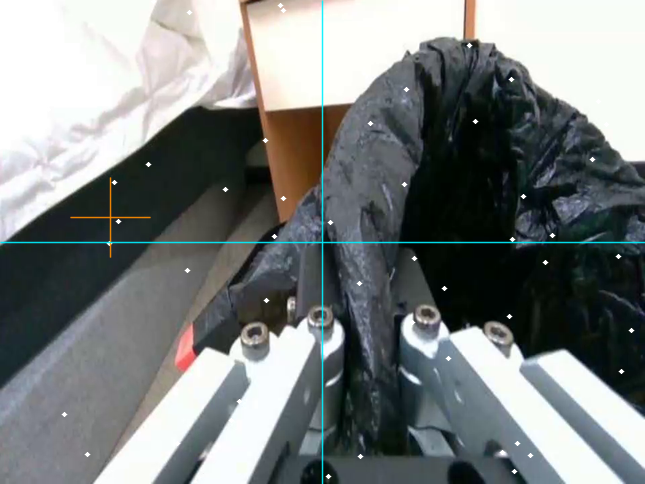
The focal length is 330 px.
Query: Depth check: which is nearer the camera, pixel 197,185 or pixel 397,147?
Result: pixel 397,147
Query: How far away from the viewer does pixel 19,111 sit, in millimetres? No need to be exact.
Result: 328 mm
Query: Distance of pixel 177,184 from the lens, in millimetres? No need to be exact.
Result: 600 mm
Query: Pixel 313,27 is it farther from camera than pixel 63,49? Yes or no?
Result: yes
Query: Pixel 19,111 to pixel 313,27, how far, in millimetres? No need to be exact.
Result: 409 mm
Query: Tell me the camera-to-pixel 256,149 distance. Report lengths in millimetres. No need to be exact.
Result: 1107 mm
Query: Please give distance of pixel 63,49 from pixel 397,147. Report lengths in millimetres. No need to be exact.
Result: 407 mm
